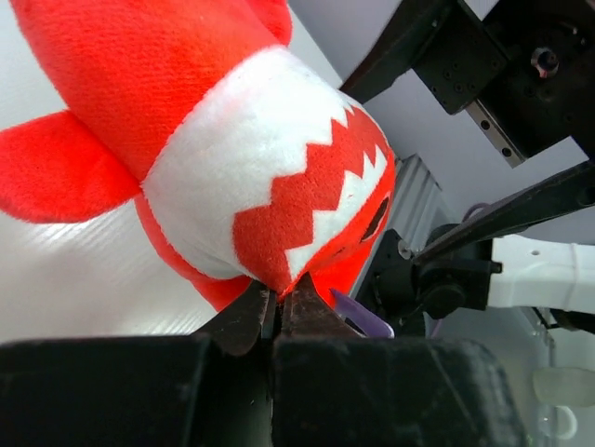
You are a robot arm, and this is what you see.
Distance of the spot at (163,193) relative to the spot at (197,32) in mm? Roughly is fine. Leave out the unit.
Answer: 46
How far is it from the spot at (112,176) over to the spot at (217,191) in mm? Roughly is fine. Leave out the unit.
Answer: 33
How far from the camera would you say the spot at (197,32) is in mm? Roughly is fine. Leave out the unit.
Answer: 100
The spot at (319,174) is how far from the spot at (141,130) in mm? Roughly is fine. Leave out the unit.
Answer: 51
I want to know how far the spot at (141,130) is from the camera. Report lengths in mm. Roughly is fine. Leave out the unit.
Answer: 100
is the spot at (319,174) nearer to camera compared to the spot at (532,371)
Return a boolean.
Answer: true
